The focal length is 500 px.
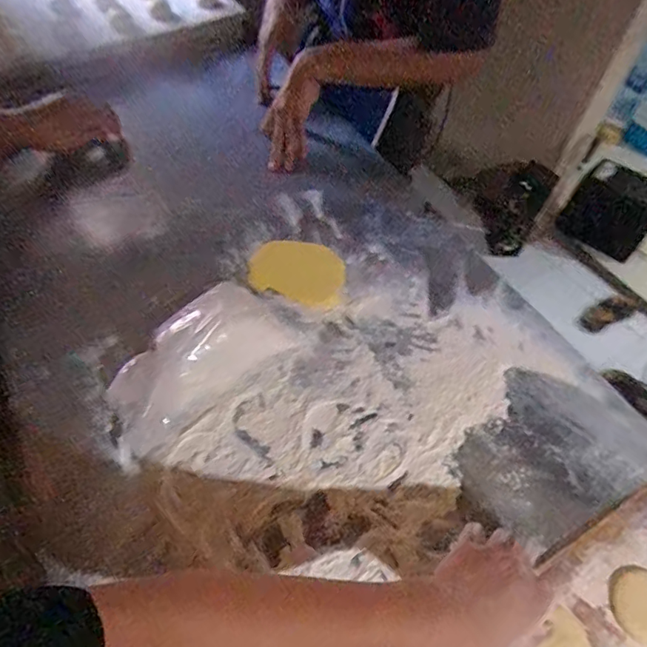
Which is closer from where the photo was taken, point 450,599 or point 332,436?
point 450,599

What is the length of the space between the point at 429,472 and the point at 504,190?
1523 mm

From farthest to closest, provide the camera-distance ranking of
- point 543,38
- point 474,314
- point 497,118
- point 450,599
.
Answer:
point 497,118
point 543,38
point 474,314
point 450,599

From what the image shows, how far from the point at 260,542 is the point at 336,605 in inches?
6.20

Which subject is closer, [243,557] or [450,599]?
[450,599]

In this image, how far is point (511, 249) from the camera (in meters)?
2.003

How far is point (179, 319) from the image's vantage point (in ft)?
1.858

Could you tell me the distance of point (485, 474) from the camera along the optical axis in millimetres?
556

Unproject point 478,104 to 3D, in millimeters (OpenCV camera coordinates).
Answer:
(480, -679, 1546)

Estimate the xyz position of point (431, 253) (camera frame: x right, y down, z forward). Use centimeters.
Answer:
(15.9, -10.3, 73.6)

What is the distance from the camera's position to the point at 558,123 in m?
1.675

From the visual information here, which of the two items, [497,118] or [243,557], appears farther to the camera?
[497,118]

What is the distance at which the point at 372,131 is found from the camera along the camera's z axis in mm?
922

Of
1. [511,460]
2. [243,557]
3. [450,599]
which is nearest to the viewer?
[450,599]

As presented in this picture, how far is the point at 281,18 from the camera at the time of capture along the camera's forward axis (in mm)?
909

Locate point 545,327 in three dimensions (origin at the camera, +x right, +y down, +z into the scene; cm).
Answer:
(29.9, 0.5, 67.4)

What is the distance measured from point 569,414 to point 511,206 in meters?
1.441

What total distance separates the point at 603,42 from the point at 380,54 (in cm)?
104.3

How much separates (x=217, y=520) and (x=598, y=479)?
0.417 metres

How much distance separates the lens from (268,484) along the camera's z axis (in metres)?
0.537

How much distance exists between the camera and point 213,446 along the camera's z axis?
552 mm

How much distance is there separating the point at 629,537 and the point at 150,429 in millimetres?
512

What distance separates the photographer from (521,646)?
37.8cm
